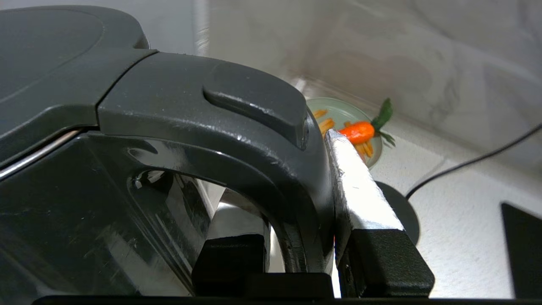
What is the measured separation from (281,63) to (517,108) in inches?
17.89

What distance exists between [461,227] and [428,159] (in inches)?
6.13

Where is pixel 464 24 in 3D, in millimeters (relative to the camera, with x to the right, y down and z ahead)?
(313, -217, 442)

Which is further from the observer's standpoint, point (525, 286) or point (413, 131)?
point (413, 131)

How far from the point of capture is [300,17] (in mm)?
518

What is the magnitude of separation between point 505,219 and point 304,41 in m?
0.52

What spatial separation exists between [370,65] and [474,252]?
39.0 centimetres

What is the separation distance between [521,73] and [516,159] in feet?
0.66

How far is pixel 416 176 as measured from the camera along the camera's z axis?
559 mm

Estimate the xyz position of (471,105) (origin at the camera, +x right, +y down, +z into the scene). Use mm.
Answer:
(386, -101, 526)

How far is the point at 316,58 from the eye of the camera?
0.57 m

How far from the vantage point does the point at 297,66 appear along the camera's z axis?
0.59m

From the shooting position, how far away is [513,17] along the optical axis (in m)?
0.41

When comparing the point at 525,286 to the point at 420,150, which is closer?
the point at 525,286

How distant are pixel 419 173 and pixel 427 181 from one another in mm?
22

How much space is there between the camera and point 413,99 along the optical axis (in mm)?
560

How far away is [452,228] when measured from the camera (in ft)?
1.63

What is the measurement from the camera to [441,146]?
1.964 feet

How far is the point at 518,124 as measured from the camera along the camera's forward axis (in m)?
0.52

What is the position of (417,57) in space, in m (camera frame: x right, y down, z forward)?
(0.267, -0.184, 0.503)
